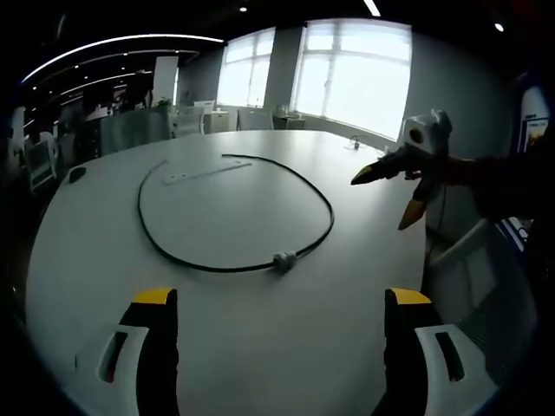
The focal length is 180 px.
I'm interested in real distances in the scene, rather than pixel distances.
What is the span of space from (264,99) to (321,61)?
1298mm

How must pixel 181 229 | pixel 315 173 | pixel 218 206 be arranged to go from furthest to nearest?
pixel 315 173, pixel 218 206, pixel 181 229

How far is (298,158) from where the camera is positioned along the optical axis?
0.756 m

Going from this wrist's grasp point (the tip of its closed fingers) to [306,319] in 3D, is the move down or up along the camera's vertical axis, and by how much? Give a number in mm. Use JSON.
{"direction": "down", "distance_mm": 72}

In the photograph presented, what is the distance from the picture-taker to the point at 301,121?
8.452ft

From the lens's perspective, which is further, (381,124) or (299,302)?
(381,124)

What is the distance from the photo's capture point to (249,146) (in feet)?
2.728

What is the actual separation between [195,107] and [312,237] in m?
3.064

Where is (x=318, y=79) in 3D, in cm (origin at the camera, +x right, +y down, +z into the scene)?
(59.2, -200.9, 227.2)

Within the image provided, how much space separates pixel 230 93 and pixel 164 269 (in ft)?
14.877

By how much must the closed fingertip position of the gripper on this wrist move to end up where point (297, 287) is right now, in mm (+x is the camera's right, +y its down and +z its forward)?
(20, 45, 114)

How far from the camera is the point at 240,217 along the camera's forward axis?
0.343m

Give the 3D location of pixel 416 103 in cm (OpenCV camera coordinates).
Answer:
(164.0, -127.7, 147.1)

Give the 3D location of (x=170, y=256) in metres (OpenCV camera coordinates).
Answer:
(-0.160, 0.068, 0.228)

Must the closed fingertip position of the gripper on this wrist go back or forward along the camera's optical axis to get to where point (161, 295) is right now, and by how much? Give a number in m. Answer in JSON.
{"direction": "back", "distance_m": 0.040}

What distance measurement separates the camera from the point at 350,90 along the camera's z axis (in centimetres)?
203.2

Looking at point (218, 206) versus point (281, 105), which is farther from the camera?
point (281, 105)

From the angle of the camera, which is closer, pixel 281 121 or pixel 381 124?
pixel 381 124

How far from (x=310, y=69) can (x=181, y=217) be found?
3.066m

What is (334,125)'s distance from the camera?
234.7 cm

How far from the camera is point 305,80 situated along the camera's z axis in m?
2.422

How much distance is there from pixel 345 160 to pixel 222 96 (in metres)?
4.296

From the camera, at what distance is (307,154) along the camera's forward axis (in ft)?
2.737

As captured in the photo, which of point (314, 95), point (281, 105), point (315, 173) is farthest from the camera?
point (281, 105)

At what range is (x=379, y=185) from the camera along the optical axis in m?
0.654

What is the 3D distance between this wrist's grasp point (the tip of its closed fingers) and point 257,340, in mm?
96

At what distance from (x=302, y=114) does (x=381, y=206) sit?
2.608m
